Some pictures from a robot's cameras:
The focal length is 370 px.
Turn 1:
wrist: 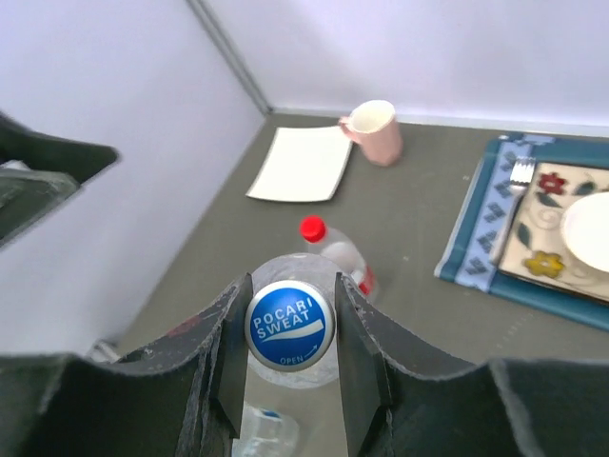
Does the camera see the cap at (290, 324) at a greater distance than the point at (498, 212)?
no
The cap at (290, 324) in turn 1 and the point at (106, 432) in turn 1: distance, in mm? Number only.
76
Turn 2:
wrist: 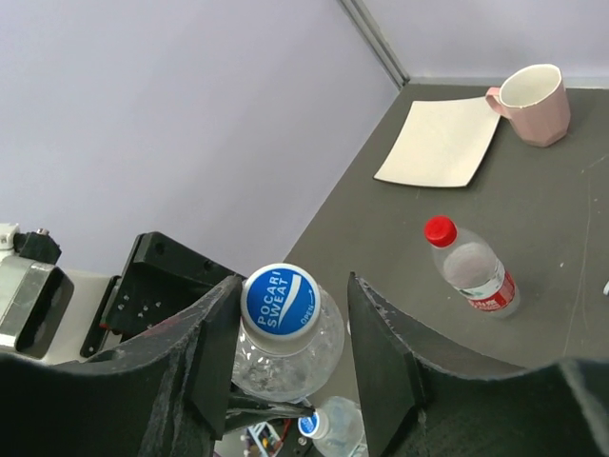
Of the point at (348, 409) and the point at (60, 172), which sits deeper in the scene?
point at (60, 172)
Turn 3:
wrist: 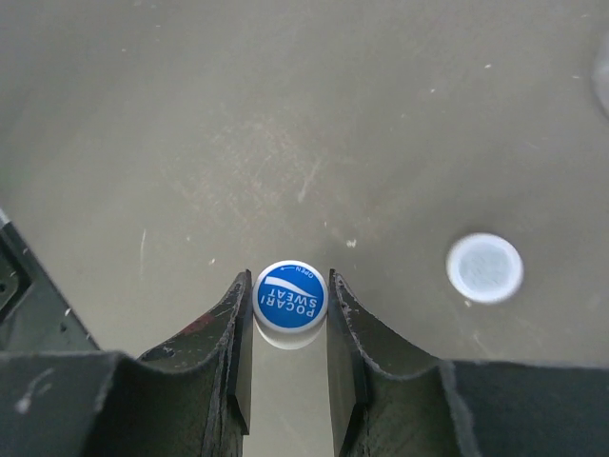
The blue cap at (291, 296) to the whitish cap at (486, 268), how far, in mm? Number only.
100
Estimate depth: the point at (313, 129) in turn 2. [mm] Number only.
888
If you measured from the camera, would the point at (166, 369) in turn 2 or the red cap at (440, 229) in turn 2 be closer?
point at (166, 369) in turn 2
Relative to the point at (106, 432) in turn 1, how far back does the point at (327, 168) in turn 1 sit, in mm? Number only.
762
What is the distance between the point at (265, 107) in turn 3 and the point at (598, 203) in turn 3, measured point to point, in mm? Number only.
175
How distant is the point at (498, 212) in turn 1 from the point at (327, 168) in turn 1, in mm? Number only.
347
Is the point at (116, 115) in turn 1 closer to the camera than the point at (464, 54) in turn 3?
no
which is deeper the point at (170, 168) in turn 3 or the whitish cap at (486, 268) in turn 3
point at (170, 168) in turn 3
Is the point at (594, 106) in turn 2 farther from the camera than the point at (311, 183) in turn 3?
yes
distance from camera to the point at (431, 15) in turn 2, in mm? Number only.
738
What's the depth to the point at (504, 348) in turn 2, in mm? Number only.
505
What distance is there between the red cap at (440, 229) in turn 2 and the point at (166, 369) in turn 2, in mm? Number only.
368
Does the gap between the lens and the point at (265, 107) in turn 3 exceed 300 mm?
no
